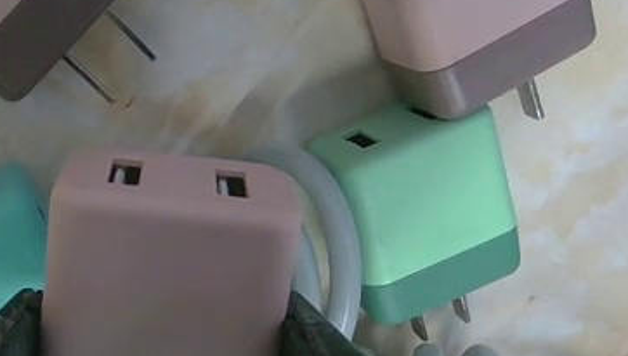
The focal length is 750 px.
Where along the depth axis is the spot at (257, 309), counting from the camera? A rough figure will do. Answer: 5 inches
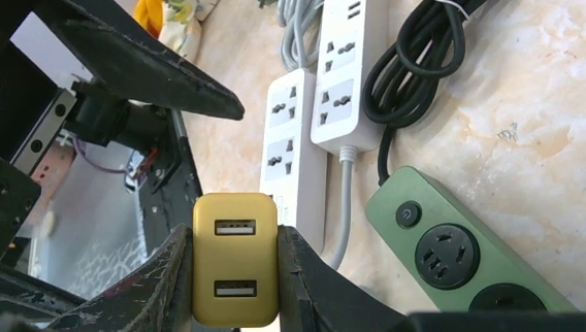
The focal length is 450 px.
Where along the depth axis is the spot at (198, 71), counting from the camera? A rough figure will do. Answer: 7 inches
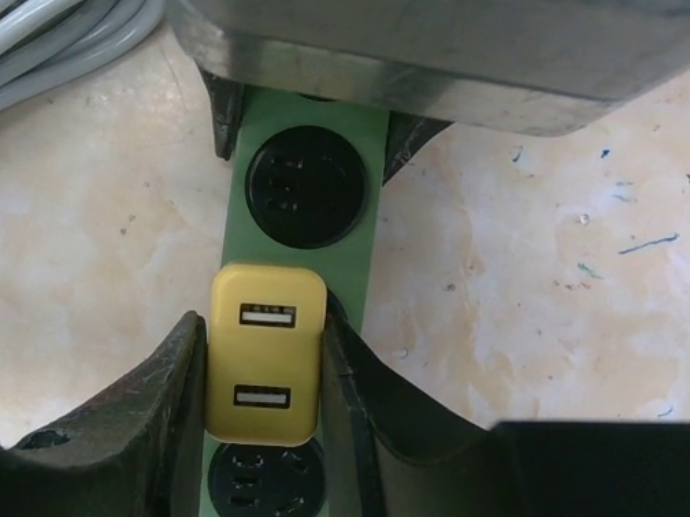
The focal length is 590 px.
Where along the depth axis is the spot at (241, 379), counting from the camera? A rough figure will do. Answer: 5 inches
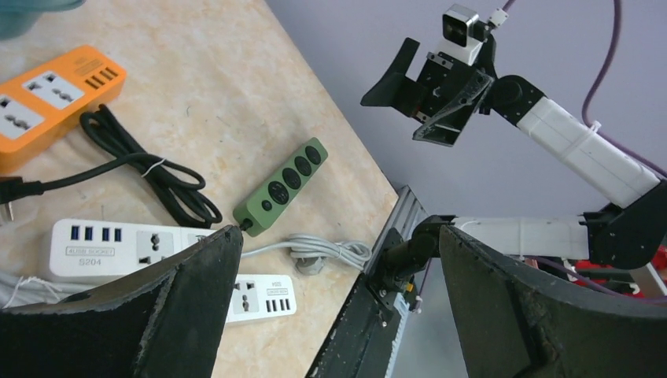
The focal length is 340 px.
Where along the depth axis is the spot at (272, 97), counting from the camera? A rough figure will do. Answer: 25 inches
